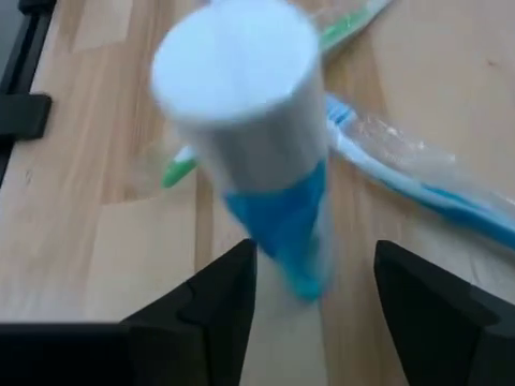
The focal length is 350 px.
(1) whats the distance to the blue-handled toothbrush at (476, 219) from the gripper fingers
Report lengths in cm.
Solution: 5.0 centimeters
(2) Going by the picture from the wrist, should the gripper shift up or shift down to point at the white cap at (252, 171)?
Solution: up
(3) Distance of the white cap at (252, 171) from the lens in cm?
Solution: 5.0 centimeters
